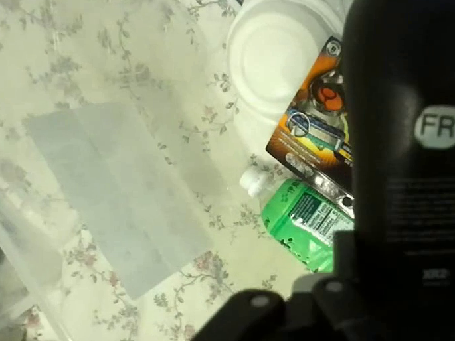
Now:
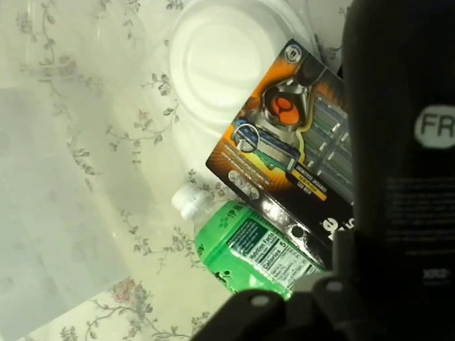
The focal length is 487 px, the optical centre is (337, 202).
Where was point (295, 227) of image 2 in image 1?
[345, 197]
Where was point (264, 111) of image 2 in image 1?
[312, 100]
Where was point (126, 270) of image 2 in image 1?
[209, 241]
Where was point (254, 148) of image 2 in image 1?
[305, 133]
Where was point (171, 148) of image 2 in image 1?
[235, 137]
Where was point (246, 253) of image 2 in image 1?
[305, 223]
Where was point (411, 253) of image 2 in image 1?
moved
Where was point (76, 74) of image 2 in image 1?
[149, 79]
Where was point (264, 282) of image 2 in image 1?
[322, 246]
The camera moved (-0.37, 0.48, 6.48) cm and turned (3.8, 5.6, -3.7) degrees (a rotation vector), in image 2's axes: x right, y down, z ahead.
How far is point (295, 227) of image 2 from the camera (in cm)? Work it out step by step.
Same point in image 1: (345, 197)
Lens distortion: small
With the camera's turn undone = (345, 197) rotated by (-3.8, -5.6, 3.7) degrees = (297, 228)
Shift in x = 297 - 295 = 2 px, too small to triangulate
Estimated depth ~ 39.4 cm
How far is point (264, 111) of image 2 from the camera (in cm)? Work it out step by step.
Same point in image 1: (312, 100)
Lens distortion: small
With the camera's turn undone = (312, 100) rotated by (-3.8, -5.6, 3.7) degrees = (270, 130)
Shift in y = 130 - 111 = 19 px
Pixels from centre = 130 - 202 = -72 px
Depth = (focal length * move down - pixels from centre * move ahead) / shift = (487 * 0.48 - (-72) * 6.48) / 19 = (233.76 - (-466.56)) / 19 = 700.32 / 19 = 36.9 cm
